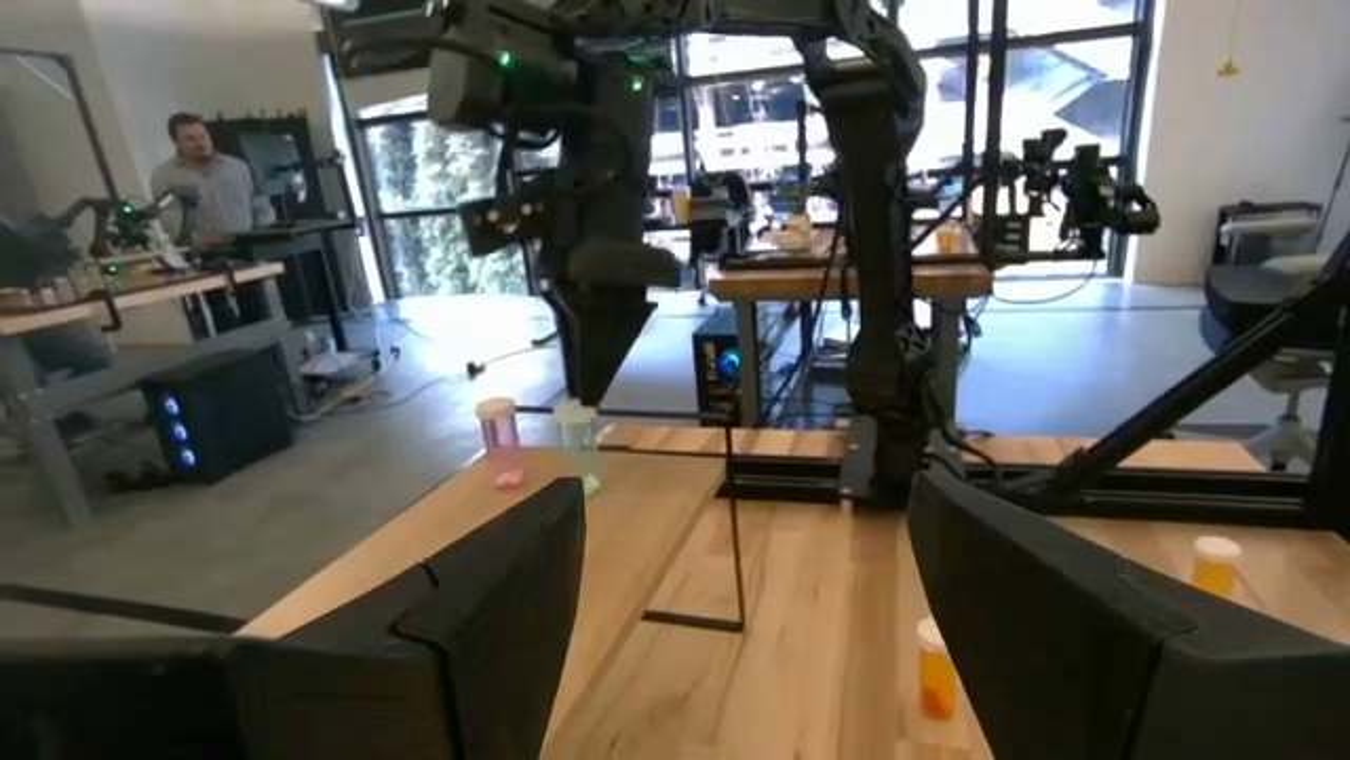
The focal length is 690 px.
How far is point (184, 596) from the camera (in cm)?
212.7
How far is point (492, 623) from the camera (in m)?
0.069
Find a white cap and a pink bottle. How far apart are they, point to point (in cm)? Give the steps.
White cap: pixel (1220, 549), depth ≈ 48.7 cm
Pink bottle: pixel (494, 412), depth ≈ 49.5 cm
Offset in the image plane ≈ 53.4 cm
Depth offset = 49.5 - 48.7 = 0.8 cm
Total distance = √(offset in the image plane² + depth offset²) = √(53.4² + 0.8²) = 53.4 cm
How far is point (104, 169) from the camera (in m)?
3.687
